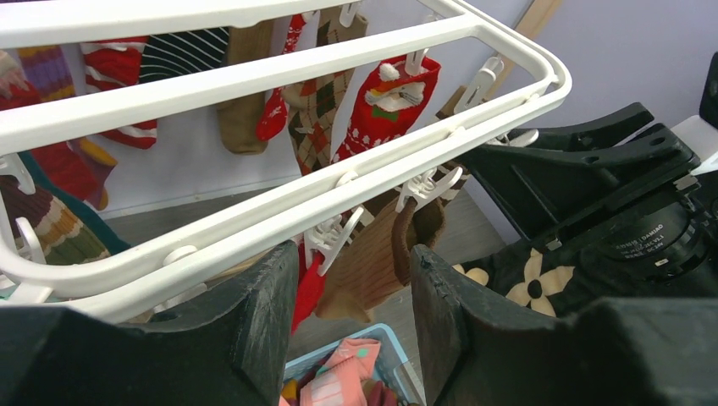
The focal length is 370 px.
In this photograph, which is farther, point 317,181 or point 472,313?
point 317,181

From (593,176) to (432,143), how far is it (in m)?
0.105

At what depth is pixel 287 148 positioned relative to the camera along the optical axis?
2.262 feet

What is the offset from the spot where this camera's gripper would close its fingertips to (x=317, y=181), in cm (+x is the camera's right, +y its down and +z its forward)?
(-1.5, -2.8, 0.8)

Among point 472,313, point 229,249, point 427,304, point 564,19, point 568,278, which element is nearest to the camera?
point 472,313

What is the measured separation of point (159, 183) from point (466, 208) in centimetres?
65.2

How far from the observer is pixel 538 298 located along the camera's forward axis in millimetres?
618

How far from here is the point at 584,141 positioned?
0.252 m

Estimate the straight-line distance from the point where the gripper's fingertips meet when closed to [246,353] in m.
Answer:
0.075

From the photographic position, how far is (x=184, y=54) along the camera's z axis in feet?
1.369

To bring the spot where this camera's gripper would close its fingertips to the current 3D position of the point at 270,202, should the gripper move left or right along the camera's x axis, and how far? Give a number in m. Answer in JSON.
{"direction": "left", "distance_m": 0.033}

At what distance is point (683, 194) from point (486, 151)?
10.9 centimetres

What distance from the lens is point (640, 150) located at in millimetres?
204

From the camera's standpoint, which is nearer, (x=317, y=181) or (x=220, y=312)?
(x=220, y=312)

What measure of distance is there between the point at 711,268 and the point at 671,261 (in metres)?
0.024

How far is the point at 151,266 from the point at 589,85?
769 millimetres

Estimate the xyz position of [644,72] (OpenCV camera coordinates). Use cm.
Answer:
(47.0, -21.9, 59.4)

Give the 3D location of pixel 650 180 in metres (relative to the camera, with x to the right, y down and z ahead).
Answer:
(0.164, -0.014, 0.204)

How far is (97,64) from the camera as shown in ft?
1.277

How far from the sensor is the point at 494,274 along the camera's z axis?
2.430 feet

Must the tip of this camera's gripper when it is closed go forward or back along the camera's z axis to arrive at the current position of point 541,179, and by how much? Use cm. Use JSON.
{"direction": "forward", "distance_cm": 8.4}

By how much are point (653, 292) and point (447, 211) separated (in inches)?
23.68

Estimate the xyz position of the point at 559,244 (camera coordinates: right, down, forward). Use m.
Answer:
(0.136, 0.026, 0.246)

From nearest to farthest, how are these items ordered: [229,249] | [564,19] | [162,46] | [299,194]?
1. [229,249]
2. [299,194]
3. [162,46]
4. [564,19]

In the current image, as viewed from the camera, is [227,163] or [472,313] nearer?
[472,313]

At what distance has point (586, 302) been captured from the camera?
54.4cm

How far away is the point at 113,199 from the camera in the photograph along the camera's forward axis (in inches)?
22.72
